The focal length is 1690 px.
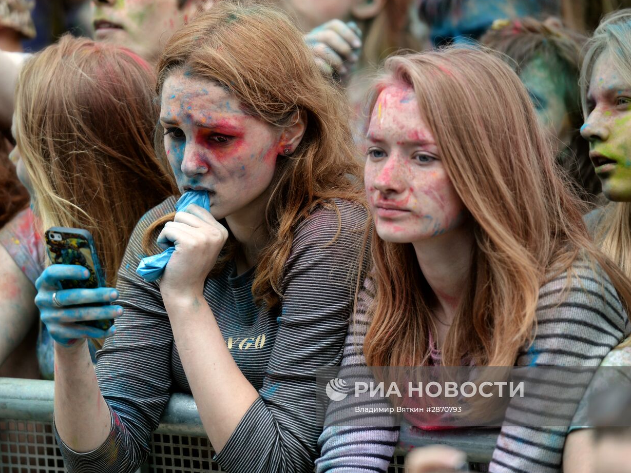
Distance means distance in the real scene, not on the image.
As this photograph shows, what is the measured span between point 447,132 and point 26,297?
2.25 m

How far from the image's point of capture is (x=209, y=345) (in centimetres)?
406

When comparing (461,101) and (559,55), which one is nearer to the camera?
(461,101)

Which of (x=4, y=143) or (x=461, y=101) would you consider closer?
(x=461, y=101)

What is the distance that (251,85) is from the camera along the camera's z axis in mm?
4296

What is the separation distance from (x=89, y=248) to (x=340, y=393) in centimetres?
69

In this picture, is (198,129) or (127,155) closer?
(198,129)

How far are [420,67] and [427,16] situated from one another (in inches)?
165

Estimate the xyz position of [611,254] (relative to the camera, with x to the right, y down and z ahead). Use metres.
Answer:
(0.79, 0.05, 4.55)

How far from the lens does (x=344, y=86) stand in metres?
5.63

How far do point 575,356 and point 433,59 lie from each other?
81cm

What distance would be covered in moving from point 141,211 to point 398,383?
181cm

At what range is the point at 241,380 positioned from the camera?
4.09m

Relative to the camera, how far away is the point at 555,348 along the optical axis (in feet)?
11.7

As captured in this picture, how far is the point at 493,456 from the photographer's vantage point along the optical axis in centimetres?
357

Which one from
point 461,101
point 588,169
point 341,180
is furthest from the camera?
point 588,169

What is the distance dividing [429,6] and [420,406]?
14.1 ft

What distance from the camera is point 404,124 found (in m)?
3.79

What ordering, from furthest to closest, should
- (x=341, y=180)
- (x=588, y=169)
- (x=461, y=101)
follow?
(x=588, y=169)
(x=341, y=180)
(x=461, y=101)

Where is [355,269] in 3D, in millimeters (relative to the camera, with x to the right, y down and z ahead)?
(101, 84, 4281)

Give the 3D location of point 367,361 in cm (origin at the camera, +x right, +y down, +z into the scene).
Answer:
(12, 29, 400)

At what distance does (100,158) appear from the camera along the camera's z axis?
211 inches

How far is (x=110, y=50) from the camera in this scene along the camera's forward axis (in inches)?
220
